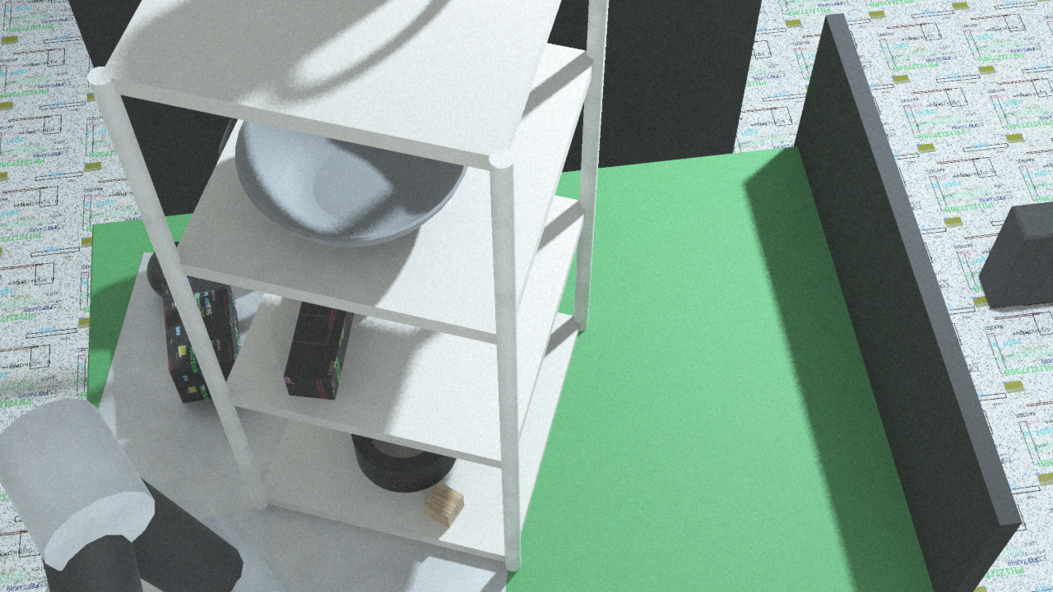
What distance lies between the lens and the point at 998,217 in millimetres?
2671

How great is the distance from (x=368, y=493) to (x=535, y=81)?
0.496 meters

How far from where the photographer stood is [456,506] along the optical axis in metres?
1.434

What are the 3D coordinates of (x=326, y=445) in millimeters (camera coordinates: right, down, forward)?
(-210, 156, 1500)

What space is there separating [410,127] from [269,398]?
1.506ft

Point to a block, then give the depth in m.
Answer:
[444, 505], 1.432 m

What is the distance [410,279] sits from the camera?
1.098m

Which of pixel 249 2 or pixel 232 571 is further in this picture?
pixel 232 571

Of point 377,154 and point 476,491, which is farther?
point 476,491

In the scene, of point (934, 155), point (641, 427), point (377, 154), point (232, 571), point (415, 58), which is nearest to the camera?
point (415, 58)

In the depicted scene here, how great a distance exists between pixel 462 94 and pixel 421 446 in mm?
442

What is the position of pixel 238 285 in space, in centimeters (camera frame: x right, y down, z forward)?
(-22.3, -0.8, 111.2)

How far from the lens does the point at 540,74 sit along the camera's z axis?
1.210 meters

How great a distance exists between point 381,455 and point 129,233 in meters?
0.455

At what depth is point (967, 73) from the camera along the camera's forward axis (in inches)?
112.71

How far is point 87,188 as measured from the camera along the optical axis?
271.3 centimetres

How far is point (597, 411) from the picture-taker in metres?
1.540

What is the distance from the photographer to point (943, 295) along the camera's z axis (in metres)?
2.578
